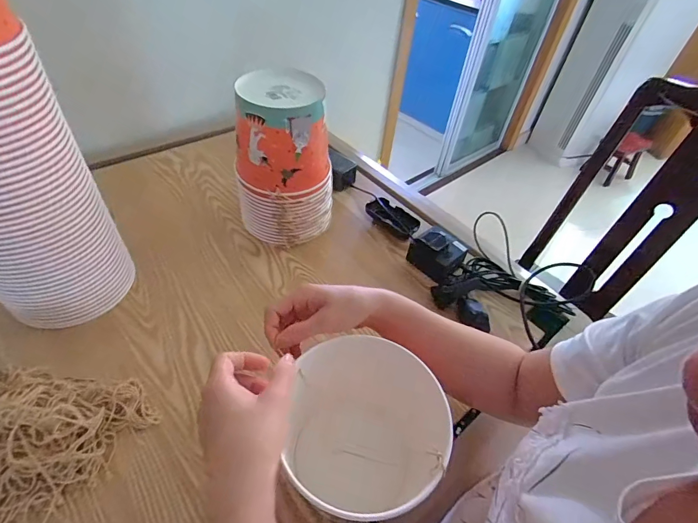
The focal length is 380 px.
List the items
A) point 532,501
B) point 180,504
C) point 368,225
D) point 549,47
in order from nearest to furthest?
point 532,501, point 180,504, point 368,225, point 549,47

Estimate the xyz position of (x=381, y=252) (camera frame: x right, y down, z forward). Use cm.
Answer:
(5.8, -1.7, 68.1)

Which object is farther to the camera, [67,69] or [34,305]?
[67,69]

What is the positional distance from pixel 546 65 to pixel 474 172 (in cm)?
71.5

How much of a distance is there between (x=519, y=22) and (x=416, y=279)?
189.5 centimetres

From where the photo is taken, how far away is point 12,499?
37.0 centimetres

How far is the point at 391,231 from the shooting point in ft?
2.325

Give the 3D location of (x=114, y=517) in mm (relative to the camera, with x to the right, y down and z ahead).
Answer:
(-237, 258, 381)

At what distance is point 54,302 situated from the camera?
0.500m

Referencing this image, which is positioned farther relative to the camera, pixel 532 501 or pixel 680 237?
pixel 680 237

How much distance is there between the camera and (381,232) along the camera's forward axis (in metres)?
0.710

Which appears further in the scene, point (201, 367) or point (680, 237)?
point (680, 237)

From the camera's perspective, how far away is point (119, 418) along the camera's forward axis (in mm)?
436

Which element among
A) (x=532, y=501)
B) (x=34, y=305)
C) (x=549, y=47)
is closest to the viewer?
(x=532, y=501)

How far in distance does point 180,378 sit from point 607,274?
1087 millimetres

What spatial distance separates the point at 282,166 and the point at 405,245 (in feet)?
0.881

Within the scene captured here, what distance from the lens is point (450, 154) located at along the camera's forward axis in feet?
7.369

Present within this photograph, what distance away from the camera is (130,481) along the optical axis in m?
0.403

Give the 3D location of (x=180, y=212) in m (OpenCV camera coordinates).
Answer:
(-0.314, -0.091, 0.704)

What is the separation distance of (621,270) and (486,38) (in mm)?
1384

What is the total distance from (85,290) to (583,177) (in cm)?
120.2

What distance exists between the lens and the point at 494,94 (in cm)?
211.6

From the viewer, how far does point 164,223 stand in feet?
2.241
